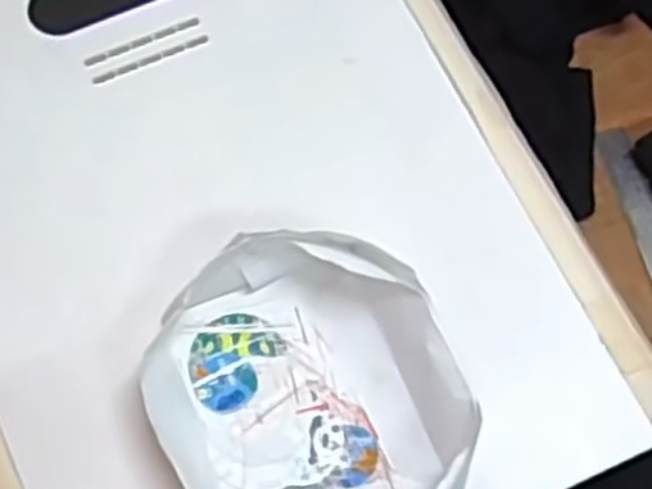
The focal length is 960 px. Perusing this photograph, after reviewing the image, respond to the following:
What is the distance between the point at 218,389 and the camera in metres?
0.552

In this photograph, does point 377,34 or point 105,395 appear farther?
point 377,34

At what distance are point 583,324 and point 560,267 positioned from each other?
38mm

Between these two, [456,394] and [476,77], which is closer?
[456,394]

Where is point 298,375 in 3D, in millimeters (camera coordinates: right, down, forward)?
(-17, 77, 559)

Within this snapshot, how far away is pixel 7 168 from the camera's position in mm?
602

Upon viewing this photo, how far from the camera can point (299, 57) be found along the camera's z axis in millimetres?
644

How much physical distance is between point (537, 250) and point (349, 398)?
15.2cm

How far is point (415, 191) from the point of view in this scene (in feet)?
1.996

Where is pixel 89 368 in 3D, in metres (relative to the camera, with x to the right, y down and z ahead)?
(-0.142, 0.074, 0.559)

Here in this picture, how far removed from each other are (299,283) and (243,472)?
4.74 inches

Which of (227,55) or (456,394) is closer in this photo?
(456,394)

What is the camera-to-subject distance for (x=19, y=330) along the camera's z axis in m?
0.561

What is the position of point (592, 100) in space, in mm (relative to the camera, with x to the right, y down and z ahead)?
(222, -120, 847)

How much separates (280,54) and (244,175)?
0.090 meters

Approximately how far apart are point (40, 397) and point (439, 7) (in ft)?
1.233

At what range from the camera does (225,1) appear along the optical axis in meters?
0.660

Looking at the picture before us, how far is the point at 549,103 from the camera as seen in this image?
0.829m

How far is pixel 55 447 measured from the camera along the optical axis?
537 millimetres

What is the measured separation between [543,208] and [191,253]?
22.3cm

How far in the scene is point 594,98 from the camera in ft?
2.792
